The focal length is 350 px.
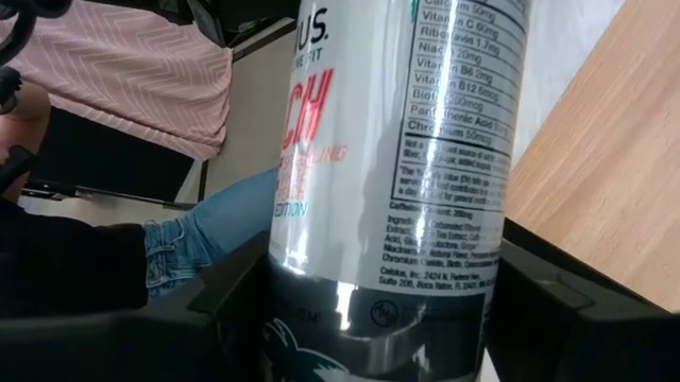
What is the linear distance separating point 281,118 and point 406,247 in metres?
1.872

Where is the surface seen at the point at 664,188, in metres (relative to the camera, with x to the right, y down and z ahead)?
(0.247, -0.002, 0.255)

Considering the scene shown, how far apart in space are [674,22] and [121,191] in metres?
2.215

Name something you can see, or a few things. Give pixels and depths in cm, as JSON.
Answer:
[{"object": "person", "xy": [218, 225], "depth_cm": 74.2}]

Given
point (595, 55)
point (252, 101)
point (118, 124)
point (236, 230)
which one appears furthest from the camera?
point (252, 101)

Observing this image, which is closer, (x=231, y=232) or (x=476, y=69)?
(x=476, y=69)

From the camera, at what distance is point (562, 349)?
62 mm

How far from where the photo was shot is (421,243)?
6.8cm

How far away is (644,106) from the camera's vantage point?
264mm

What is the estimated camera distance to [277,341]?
0.246ft

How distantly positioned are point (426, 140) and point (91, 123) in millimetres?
1991

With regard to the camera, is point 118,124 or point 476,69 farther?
point 118,124

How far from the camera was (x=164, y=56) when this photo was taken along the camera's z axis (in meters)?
1.933

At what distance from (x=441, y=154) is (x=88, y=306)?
2.232ft

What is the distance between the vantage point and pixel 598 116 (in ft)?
0.919

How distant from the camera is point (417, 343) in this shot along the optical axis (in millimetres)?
68

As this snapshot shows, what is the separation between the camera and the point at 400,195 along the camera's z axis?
69 mm

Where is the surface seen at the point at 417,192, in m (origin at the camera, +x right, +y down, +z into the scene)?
(0.016, 0.000, 0.069)
